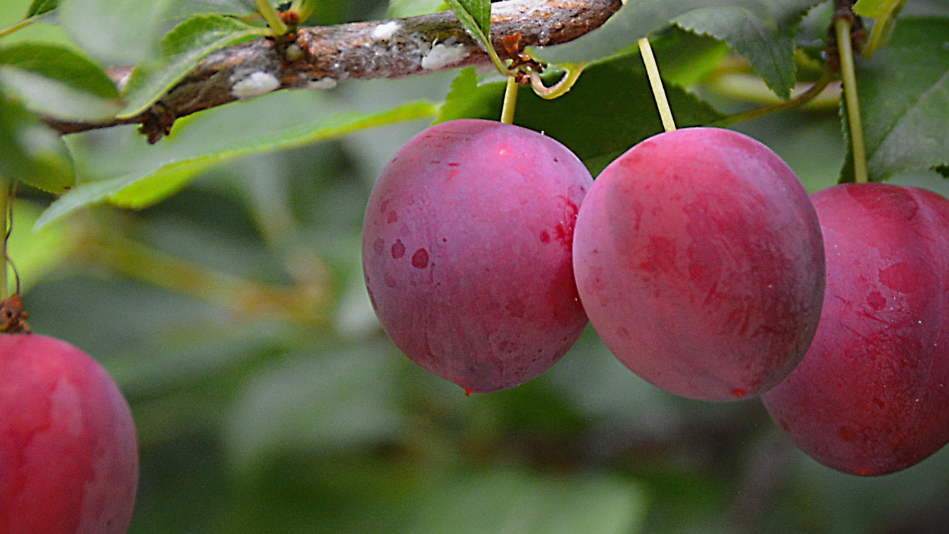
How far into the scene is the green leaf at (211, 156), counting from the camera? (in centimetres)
17.1 centimetres
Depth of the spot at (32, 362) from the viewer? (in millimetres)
158 millimetres
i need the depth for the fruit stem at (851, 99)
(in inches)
6.3 inches
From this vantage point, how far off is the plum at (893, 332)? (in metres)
0.140 metres
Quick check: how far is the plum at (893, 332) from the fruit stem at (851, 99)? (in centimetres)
3.8 centimetres
